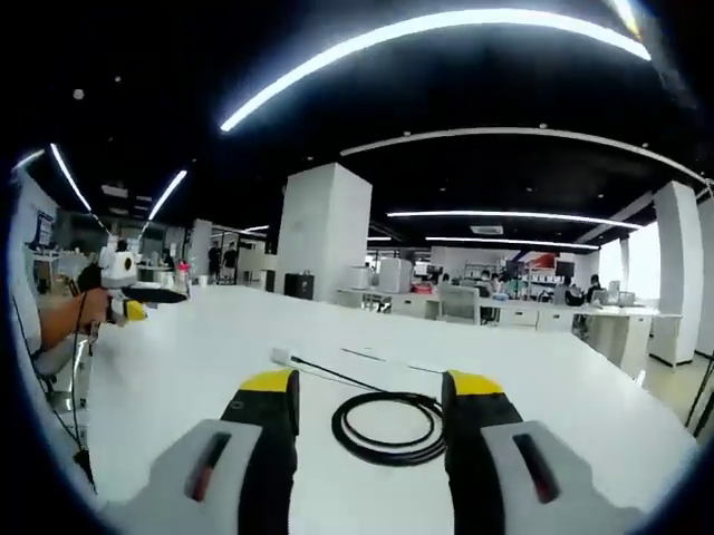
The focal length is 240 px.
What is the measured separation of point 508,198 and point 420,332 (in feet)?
14.19

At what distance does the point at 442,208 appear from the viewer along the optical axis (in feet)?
16.20

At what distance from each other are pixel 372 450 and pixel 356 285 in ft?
9.51

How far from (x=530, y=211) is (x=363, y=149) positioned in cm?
371.5

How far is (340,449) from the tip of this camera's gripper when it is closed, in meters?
0.17

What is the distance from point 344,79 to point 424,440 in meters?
2.74

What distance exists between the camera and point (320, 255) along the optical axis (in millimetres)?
3260

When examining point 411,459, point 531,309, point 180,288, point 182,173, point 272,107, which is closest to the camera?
point 411,459

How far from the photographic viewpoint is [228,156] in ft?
10.28

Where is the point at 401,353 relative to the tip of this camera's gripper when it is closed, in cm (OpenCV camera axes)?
(6.9, 15.3, 44.8)

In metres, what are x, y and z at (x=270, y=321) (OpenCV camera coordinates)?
(-0.366, 0.181, 0.805)

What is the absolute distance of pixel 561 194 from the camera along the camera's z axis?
3.11 meters

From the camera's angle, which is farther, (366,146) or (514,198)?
(514,198)

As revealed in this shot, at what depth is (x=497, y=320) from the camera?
2.06 meters

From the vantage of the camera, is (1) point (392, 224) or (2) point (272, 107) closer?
(2) point (272, 107)

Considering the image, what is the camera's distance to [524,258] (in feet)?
17.01

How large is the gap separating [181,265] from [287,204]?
3156 millimetres

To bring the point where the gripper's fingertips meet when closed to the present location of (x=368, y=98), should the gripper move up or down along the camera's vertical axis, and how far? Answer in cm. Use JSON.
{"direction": "up", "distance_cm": 200.1}

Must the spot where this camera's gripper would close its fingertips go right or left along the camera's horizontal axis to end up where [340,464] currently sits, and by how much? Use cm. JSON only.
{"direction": "left", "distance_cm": 4.1}

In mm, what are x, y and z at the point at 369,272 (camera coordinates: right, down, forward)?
(1, 0, 3120)

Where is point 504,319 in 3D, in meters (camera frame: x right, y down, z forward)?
(1.310, 0.455, 1.995)

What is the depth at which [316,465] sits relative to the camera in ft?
0.57

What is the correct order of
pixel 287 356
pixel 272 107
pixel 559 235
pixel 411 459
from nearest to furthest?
pixel 411 459
pixel 287 356
pixel 272 107
pixel 559 235

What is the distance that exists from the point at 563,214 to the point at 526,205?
1018 millimetres

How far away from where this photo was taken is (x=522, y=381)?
1.221 feet

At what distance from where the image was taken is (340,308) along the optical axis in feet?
4.39

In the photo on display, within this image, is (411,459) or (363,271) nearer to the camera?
(411,459)
